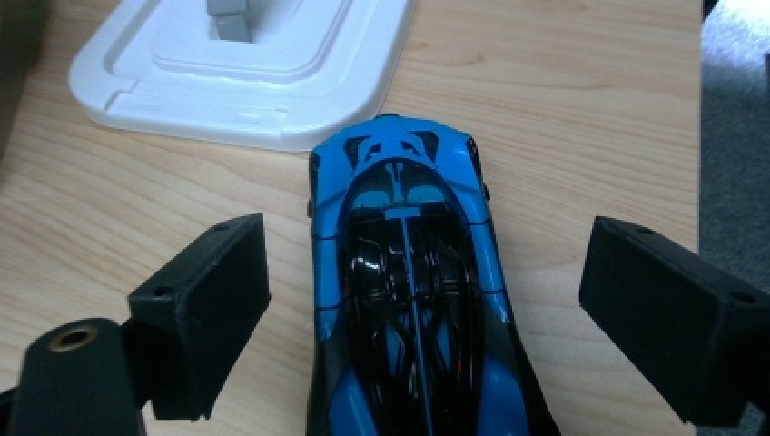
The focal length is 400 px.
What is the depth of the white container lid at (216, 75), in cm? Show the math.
Physical size ≈ 16.7 cm
Endpoints: (69, 75), (391, 75)
Apparent size = 391 - 69 = 322 px
Distance = focal length * physical size / apparent size = 400 * 16.7 / 322 = 20.7 cm
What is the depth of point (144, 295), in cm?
6.0
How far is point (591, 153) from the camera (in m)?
0.179
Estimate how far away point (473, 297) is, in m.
0.120
